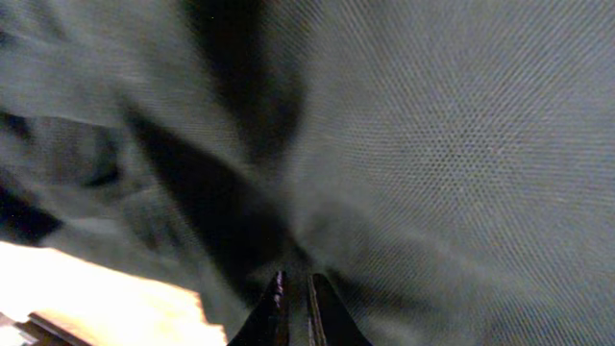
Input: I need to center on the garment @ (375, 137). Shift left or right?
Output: right
